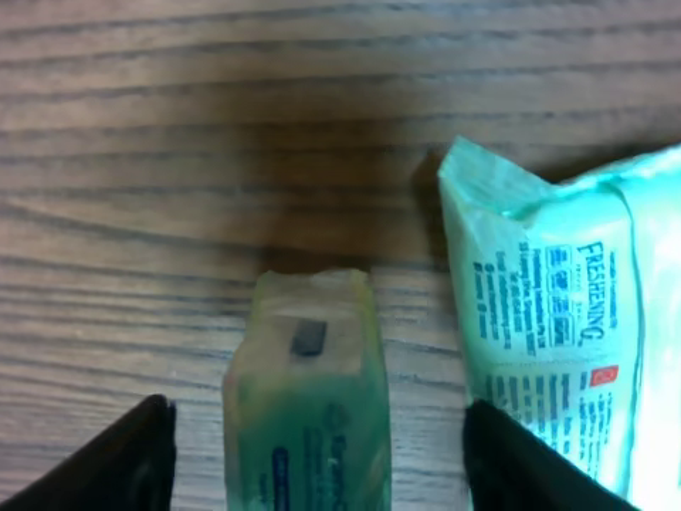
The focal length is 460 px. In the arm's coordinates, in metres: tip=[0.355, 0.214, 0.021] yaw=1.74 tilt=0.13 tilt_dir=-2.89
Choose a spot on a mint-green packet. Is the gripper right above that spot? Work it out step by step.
Mint-green packet: pixel (593, 312)
Spot straight below the gripper: (332, 422)
Error right in the picture ≈ 0.048 m
Error up in the picture ≈ 0.025 m
Picture right, in the arm's axes = (cos(yaw), sin(yaw)) = (cos(1.74), sin(1.74)) = (-0.168, 0.986)
Picture up, in the arm's axes = (-sin(yaw), cos(yaw)) = (-0.986, -0.168)
Move = error right × picture right + error up × picture up = 0.048 × (-0.168, 0.986) + 0.025 × (-0.986, -0.168) = (-0.033, 0.043) m
New position = tip + move = (0.355, 0.214) + (-0.033, 0.043) = (0.322, 0.257) m
Length of the move = √((-0.033)² + 0.043²) = 0.054 m
Lined up (within 0.02 m)? 0.054 ≥ 0.02, so no
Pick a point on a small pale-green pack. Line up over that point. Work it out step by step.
Small pale-green pack: pixel (307, 376)
Spot straight below the gripper: (332, 422)
Error right in the picture ≈ -0.003 m
Error up in the picture ≈ 0.022 m
Picture right, in the arm's axes = (cos(yaw), sin(yaw)) = (cos(1.74), sin(1.74)) = (-0.168, 0.986)
Picture up, in the arm's axes = (-sin(yaw), cos(yaw)) = (-0.986, -0.168)
Move = error right × picture right + error up × picture up = -0.003 × (-0.168, 0.986) + 0.022 × (-0.986, -0.168) = (-0.021, -0.007) m
New position = tip + move = (0.355, 0.214) + (-0.021, -0.007) = (0.334, 0.207) m
Length of the move = √((-0.021)² + (-0.007)²) = 0.022 m
Lined up before the move (within 0.02 m)? 0.022 ≥ 0.02, so no
